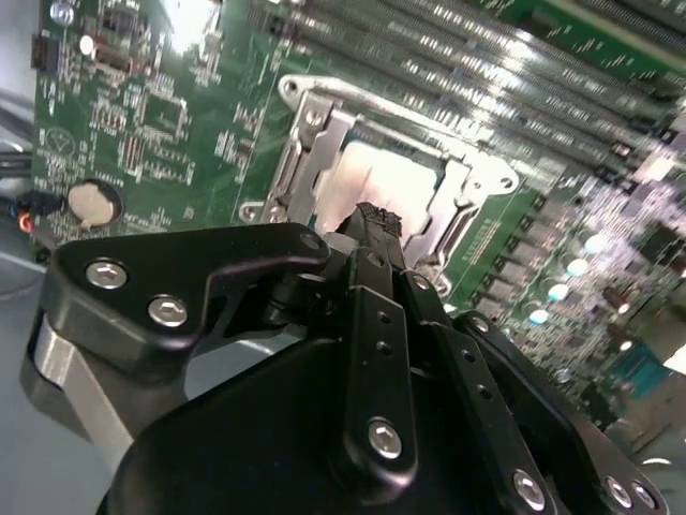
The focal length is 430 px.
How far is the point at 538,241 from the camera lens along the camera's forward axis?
7.17 inches

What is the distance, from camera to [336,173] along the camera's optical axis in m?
0.169

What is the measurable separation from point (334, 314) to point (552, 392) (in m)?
0.056

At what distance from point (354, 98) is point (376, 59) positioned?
0.051ft

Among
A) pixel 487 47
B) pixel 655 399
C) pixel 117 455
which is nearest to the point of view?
pixel 117 455

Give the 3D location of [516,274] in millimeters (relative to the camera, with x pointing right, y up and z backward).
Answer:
(77, -8, -186)

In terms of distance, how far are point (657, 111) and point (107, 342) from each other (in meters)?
0.188

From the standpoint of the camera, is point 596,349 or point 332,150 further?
point 596,349

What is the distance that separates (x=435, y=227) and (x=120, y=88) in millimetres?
139

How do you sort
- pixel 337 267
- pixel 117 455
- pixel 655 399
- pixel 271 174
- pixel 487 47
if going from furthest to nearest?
pixel 655 399 > pixel 271 174 > pixel 487 47 > pixel 337 267 > pixel 117 455

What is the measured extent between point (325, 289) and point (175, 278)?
4.4 cm

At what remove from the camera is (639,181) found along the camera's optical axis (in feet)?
0.501

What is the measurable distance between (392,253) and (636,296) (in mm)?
132

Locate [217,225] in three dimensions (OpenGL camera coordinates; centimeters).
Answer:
(-5.6, 1.3, -19.2)

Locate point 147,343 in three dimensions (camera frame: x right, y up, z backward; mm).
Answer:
(-29, -13, -63)

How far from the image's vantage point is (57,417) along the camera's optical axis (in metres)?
0.075

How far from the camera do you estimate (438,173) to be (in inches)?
6.65

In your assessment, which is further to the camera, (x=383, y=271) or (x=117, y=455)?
(x=383, y=271)

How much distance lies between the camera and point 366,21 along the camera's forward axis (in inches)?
5.86

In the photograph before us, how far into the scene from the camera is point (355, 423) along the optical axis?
0.206ft

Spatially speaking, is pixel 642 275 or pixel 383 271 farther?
pixel 642 275

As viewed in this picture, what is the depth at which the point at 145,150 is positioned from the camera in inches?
7.01

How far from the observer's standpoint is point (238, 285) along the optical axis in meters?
0.092
